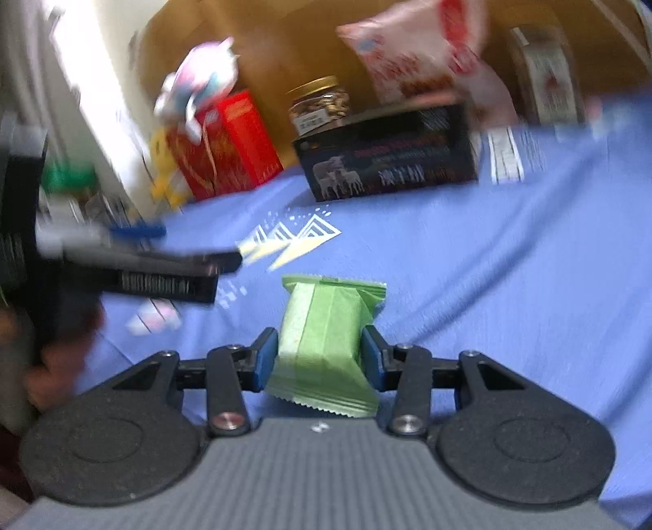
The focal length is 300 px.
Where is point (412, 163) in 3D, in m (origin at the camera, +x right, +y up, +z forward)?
(0.090, 0.092, 0.266)

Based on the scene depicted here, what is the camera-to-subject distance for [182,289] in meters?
0.152

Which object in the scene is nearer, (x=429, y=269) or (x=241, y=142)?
(x=429, y=269)

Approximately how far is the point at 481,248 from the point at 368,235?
0.320ft

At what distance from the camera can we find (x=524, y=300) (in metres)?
0.125

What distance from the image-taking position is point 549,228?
0.150 m

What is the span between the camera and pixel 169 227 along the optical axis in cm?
59.0

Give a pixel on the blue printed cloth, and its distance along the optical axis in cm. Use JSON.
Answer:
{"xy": [489, 285], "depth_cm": 14.3}

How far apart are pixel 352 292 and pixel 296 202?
0.875 feet

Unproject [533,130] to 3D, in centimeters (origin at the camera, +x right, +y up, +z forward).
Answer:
(27.5, 16.6, 28.7)

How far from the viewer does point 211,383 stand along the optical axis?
71 millimetres

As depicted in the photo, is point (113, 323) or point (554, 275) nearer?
point (554, 275)

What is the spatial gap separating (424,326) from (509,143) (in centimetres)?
28.6

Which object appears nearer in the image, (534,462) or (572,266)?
(534,462)

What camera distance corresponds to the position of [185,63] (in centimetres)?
46.0

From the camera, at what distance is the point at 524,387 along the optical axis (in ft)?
0.198

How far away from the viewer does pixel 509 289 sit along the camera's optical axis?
135 mm

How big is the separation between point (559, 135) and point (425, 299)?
29.4 centimetres
